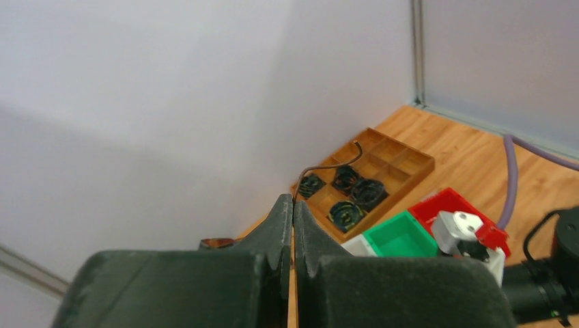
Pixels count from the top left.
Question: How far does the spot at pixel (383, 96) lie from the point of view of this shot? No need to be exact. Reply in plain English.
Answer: It's roughly 101 centimetres from the lens.

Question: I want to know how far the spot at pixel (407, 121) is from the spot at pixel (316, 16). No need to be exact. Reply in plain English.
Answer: Around 50 centimetres, point to point.

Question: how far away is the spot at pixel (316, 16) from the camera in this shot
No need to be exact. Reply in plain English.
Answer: It's roughly 74 centimetres from the lens.

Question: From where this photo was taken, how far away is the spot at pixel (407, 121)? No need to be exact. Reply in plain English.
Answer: Maybe 103 centimetres.

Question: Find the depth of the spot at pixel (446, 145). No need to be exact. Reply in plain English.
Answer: About 90 centimetres from the camera.

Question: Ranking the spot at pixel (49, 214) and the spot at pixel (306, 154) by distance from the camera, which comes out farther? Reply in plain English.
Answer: The spot at pixel (306, 154) is the more distant one.

